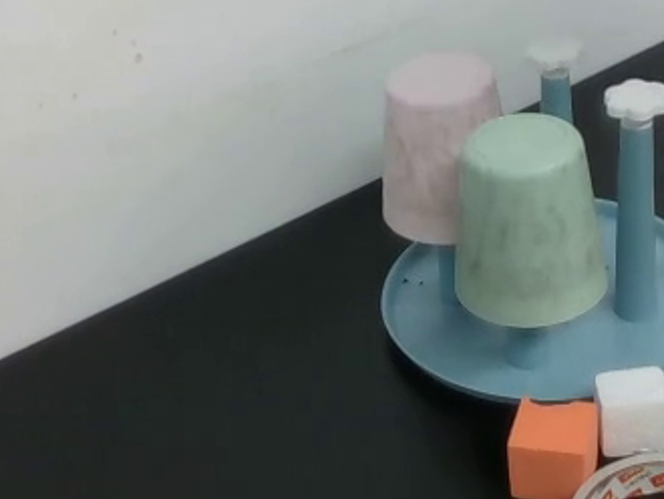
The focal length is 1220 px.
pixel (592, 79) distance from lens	0.967 m
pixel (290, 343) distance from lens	0.716 m
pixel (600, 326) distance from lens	0.694 m
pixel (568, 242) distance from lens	0.592 m
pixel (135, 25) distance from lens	0.702 m
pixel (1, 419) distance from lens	0.685 m
